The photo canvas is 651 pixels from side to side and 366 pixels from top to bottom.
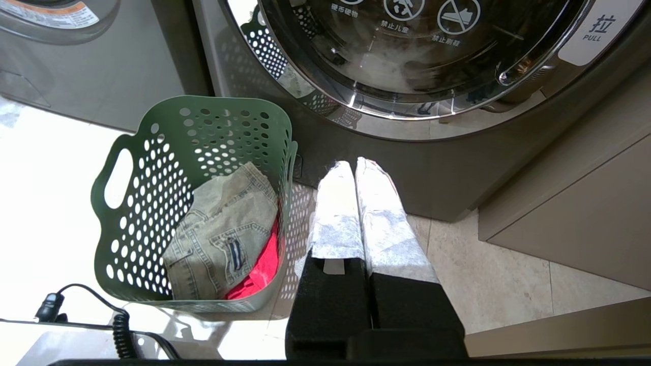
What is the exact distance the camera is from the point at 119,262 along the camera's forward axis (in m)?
0.52

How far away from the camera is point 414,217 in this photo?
0.89 metres

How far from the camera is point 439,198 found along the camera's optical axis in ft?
2.59

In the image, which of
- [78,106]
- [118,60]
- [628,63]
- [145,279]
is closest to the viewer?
[628,63]

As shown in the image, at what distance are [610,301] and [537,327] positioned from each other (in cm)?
62.3

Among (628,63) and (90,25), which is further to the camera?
(90,25)

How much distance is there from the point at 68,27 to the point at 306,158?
21.77 inches

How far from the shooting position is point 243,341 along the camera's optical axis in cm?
69.7

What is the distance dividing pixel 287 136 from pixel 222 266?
0.920 feet

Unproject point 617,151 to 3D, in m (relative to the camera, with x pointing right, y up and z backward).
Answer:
(0.463, 0.047, -0.525)

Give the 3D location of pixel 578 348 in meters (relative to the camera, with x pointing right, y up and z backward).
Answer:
(0.280, -0.188, -0.368)

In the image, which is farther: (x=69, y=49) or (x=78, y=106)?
(x=78, y=106)

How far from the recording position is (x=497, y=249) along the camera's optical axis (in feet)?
2.85

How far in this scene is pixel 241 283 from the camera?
0.67 meters

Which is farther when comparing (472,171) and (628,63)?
(472,171)

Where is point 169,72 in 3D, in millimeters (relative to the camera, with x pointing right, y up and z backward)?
(-334, 230, -703)

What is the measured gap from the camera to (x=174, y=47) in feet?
2.12

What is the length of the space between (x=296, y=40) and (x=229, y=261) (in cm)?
41.9

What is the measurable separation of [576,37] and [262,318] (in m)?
0.73

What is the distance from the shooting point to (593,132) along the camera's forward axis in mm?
554

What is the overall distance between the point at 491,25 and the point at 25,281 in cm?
100.0

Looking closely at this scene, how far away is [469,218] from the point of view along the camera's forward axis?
903 mm

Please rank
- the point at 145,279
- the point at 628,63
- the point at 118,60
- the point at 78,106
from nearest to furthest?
the point at 628,63
the point at 145,279
the point at 118,60
the point at 78,106
